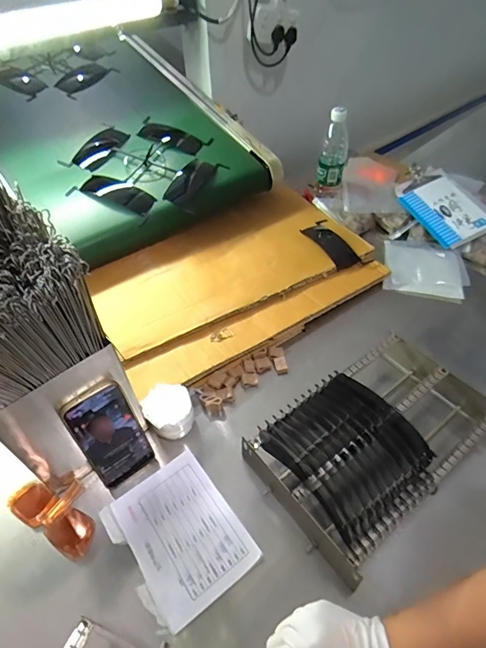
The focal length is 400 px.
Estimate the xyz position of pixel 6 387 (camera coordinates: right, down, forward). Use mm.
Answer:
(-235, 63, 399)

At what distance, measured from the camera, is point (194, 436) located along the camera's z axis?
63.3cm

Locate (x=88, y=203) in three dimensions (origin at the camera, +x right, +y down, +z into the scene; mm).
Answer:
(-312, -243, 809)

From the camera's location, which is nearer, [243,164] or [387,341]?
[387,341]

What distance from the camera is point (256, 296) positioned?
29.71 inches

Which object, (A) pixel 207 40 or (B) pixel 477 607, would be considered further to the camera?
(A) pixel 207 40

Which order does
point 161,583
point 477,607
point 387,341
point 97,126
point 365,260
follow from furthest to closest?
point 97,126, point 365,260, point 387,341, point 161,583, point 477,607

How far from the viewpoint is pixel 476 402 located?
0.584 m

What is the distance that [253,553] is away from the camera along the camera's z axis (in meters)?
0.481

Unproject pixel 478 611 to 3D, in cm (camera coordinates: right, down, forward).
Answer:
(21.0, 25.7, 35.8)

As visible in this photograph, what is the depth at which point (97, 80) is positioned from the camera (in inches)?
43.14

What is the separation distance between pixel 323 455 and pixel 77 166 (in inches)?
30.59

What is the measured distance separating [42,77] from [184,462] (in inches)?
41.96

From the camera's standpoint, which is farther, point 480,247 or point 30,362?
point 480,247

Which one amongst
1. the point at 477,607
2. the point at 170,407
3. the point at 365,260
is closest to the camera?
the point at 477,607

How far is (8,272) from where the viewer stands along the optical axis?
35.4 centimetres

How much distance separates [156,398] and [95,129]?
717 millimetres

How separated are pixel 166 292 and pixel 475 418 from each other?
55.6 cm

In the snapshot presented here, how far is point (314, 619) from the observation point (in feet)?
1.322

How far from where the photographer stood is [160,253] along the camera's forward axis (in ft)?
2.722

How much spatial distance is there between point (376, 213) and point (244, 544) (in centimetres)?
76.5

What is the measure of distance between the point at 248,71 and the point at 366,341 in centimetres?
81.9

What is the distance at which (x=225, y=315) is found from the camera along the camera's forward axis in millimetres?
724
